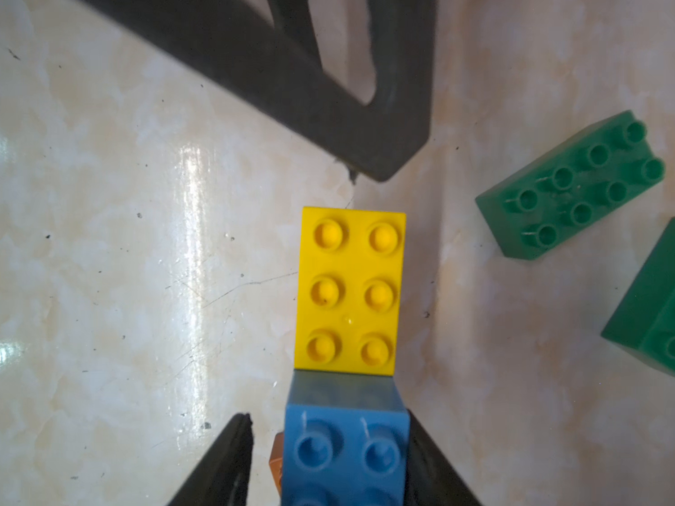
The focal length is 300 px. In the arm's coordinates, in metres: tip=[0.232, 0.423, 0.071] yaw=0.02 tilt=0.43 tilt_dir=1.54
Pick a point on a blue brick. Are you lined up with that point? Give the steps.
Blue brick: at (344, 469)
Spot straight below the gripper: (325, 432)
Offset right in the image ≈ 0.005 m
Offset up in the image ≈ 0.003 m
Image right, in the arm's axes = (cos(yaw), sin(yaw)) = (cos(0.02), sin(0.02)) = (1.000, 0.020)
Image up, in the arm's axes = (-sin(yaw), cos(yaw)) = (-0.020, 1.000)
Move = offset right × image right + offset up × image up = 0.005 × (1.000, 0.020) + 0.003 × (-0.020, 1.000) = (0.005, 0.003) m
Target = tip + move = (0.232, 0.423) + (0.005, 0.003) = (0.237, 0.426) m
Length of the move = √(0.005² + 0.003²) = 0.006 m
Lined up (within 0.02 m)? 0.006 < 0.02, so yes
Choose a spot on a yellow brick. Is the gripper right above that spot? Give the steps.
Yellow brick: at (349, 287)
Spot straight below the gripper: (325, 432)
Offset right in the image ≈ 0.008 m
Offset up in the image ≈ 0.043 m
Image right, in the arm's axes = (cos(yaw), sin(yaw)) = (cos(0.02), sin(0.02)) = (1.000, 0.020)
Image up, in the arm's axes = (-sin(yaw), cos(yaw)) = (-0.020, 1.000)
Move = offset right × image right + offset up × image up = 0.008 × (1.000, 0.020) + 0.043 × (-0.020, 1.000) = (0.007, 0.043) m
Target = tip + move = (0.232, 0.423) + (0.007, 0.043) = (0.239, 0.466) m
Length of the move = √(0.007² + 0.043²) = 0.044 m
Lined up (within 0.02 m)? 0.044 ≥ 0.02, so no
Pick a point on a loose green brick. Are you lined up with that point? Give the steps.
Loose green brick: at (569, 185)
Spot straight below the gripper: (325, 432)
Offset right in the image ≈ 0.101 m
Offset up in the image ≈ 0.079 m
Image right, in the arm's axes = (cos(yaw), sin(yaw)) = (cos(0.02), sin(0.02)) = (1.000, 0.020)
Image up, in the arm's axes = (-sin(yaw), cos(yaw)) = (-0.020, 1.000)
Move = offset right × image right + offset up × image up = 0.101 × (1.000, 0.020) + 0.079 × (-0.020, 1.000) = (0.099, 0.081) m
Target = tip + move = (0.232, 0.423) + (0.099, 0.081) = (0.331, 0.504) m
Length of the move = √(0.099² + 0.081²) = 0.128 m
Lined up (within 0.02 m)? 0.128 ≥ 0.02, so no
